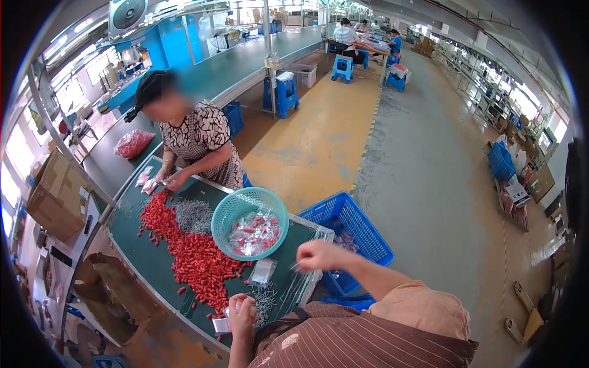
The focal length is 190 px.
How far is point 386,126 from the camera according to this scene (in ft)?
7.460

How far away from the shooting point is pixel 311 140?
2.104 metres

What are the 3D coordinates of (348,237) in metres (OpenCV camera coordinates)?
(0.456, 0.410, 1.456)

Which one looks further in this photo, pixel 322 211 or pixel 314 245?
pixel 322 211

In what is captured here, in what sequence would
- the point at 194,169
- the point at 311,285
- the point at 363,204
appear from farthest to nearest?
1. the point at 363,204
2. the point at 194,169
3. the point at 311,285

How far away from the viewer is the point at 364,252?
1361 millimetres

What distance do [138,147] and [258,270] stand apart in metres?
1.166

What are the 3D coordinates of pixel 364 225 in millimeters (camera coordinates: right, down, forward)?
(498, 264, 1240)

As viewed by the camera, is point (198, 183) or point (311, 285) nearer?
point (311, 285)

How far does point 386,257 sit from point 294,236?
0.791 m

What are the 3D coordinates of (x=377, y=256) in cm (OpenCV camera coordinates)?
(60.9, 49.8, 120.7)

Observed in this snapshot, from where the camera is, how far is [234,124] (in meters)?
2.061

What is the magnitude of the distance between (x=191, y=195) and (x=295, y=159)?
1.294 meters

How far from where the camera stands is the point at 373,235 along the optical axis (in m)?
1.184

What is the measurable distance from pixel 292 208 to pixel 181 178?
1073 mm

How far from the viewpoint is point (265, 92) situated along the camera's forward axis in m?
2.133

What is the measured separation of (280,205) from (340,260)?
33.4 centimetres

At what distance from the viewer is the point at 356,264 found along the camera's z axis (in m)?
0.377

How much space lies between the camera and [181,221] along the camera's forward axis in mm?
698

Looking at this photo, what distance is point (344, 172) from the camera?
6.106ft

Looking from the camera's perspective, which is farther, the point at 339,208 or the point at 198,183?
the point at 339,208

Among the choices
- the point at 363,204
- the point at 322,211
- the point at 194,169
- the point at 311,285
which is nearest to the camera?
the point at 311,285

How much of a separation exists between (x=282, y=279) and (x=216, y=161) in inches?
23.91
